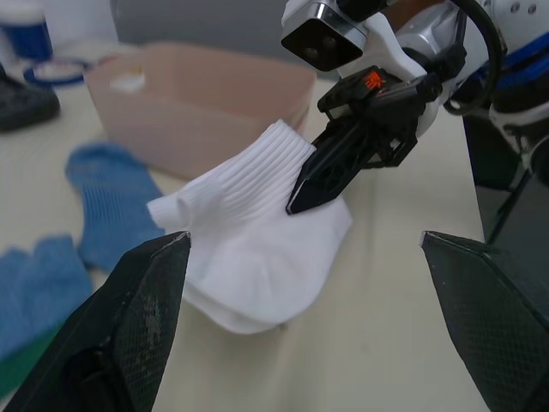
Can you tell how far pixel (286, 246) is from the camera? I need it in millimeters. 186 millimeters
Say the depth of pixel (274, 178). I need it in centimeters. 19.1 centimeters
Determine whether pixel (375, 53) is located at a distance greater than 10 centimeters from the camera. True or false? true
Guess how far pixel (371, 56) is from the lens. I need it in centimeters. 19.4 centimeters
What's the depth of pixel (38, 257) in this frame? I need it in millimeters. 274 millimeters
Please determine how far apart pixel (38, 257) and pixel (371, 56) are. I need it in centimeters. 29.3 centimeters
